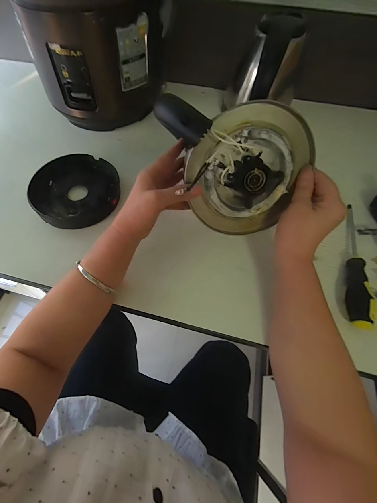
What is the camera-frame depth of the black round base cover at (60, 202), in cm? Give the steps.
Edge pixels: (26, 192), (120, 192)
Physical size parallel to the image plane ≈ 16.8 cm
Size in the image = 120 - 26 = 94 px
Focal length ≈ 230 px
Distance from the camera = focal length × physical size / size in the image = 230 × 16.8 / 94 = 41.1 cm
